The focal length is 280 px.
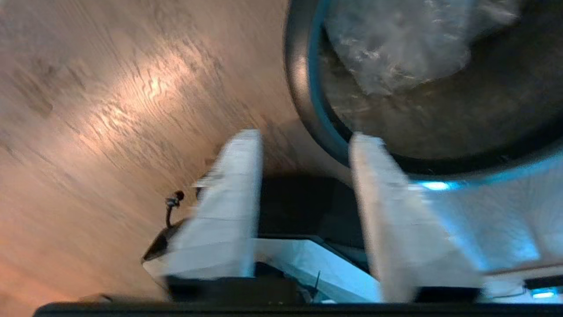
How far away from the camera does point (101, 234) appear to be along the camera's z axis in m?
1.054

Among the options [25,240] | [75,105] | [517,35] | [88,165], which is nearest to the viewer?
[517,35]

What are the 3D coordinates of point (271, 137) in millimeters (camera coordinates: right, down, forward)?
(-25, -52, 643)

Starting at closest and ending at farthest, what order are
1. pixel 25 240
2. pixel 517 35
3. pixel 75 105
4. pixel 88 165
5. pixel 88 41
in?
pixel 517 35
pixel 88 41
pixel 75 105
pixel 88 165
pixel 25 240

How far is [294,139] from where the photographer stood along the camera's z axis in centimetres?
63.7

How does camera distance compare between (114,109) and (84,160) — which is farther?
(84,160)

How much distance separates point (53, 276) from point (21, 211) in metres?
0.566

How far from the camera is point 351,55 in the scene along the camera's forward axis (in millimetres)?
488

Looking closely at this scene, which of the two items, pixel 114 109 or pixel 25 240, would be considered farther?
pixel 25 240

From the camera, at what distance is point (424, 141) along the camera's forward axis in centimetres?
56.9

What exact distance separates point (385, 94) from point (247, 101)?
0.903ft

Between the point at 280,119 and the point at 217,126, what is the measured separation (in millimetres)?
149

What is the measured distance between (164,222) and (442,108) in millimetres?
868

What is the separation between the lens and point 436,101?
1.782ft

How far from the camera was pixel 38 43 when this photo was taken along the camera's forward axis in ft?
1.891

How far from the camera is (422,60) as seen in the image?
0.481 metres

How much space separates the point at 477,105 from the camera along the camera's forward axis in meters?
0.525

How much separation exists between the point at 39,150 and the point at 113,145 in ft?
0.805

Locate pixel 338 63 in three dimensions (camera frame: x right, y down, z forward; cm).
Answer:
(10.0, -17.4, 50.5)

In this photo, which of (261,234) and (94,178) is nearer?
(261,234)

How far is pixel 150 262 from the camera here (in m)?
0.559

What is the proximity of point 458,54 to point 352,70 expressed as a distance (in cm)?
17.7

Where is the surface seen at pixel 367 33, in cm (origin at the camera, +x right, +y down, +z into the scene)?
(13.9, -20.7, 45.8)
